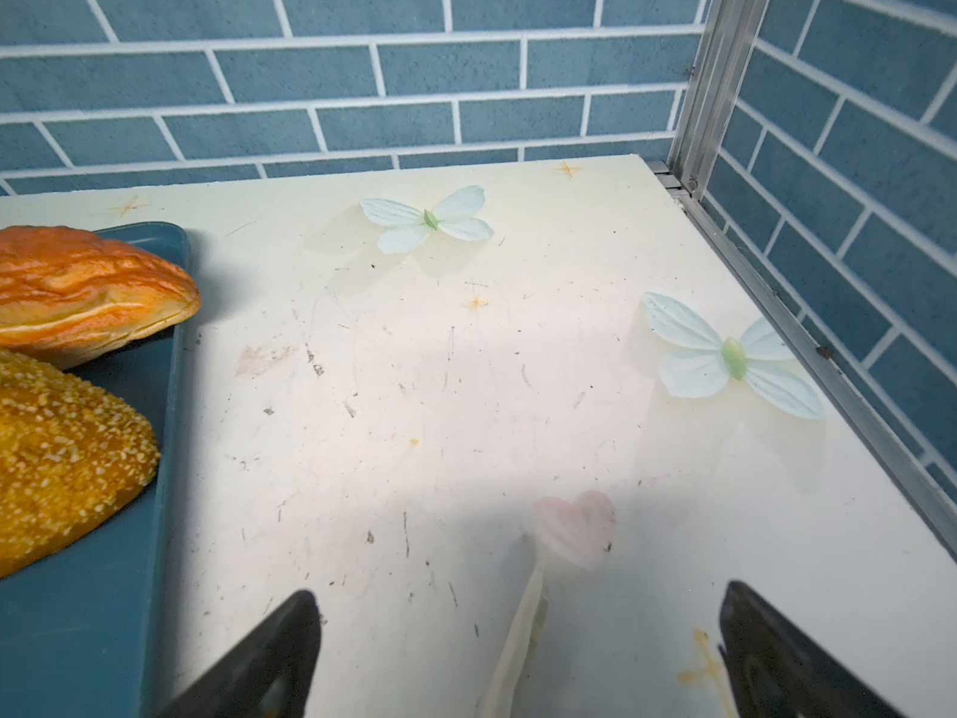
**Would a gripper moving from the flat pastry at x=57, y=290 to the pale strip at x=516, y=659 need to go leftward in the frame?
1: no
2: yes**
1

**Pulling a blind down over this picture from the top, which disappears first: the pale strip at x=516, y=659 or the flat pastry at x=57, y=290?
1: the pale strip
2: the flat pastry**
2

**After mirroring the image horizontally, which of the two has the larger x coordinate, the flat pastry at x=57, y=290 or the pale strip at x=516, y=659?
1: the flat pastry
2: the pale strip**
1

